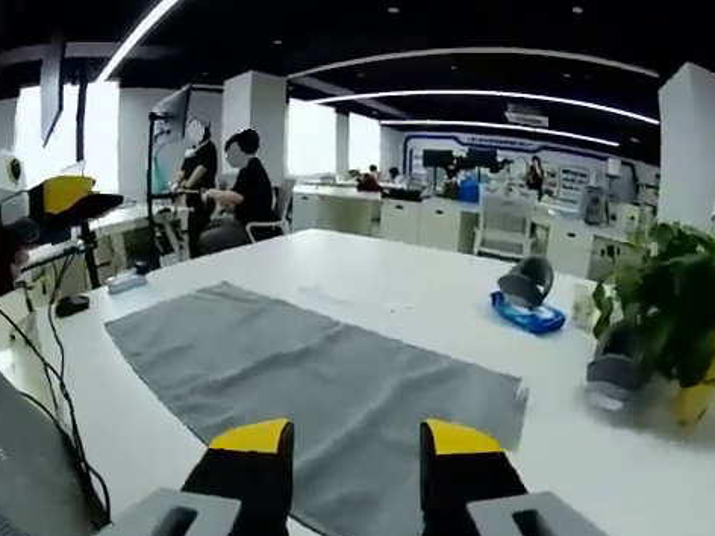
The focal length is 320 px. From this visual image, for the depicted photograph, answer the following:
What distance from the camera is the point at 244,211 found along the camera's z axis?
7.558ft

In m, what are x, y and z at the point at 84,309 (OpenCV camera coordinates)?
(-0.633, 0.090, 0.535)

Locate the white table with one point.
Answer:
[694, 503]

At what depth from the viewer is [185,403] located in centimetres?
34.0

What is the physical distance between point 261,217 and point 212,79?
334.1cm

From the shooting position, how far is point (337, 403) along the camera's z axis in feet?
1.232

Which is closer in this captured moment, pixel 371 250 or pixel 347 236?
pixel 371 250

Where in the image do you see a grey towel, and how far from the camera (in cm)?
[315,382], 41.3 cm

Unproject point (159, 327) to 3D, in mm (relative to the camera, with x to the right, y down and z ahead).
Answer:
(-373, 110, 513)

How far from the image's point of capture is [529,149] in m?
5.633

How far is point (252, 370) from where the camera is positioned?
0.427 m

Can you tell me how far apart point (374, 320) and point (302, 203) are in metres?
3.019

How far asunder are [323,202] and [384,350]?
3023 mm

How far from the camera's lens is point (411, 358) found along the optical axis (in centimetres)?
48.2

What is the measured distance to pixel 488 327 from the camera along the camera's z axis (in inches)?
23.08

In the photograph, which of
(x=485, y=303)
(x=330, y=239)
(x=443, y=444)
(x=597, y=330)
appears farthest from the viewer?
(x=330, y=239)

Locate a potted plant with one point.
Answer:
[679, 306]

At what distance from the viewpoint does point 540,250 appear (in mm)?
2484

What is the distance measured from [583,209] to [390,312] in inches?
125.69

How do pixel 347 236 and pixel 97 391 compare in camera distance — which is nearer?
pixel 97 391
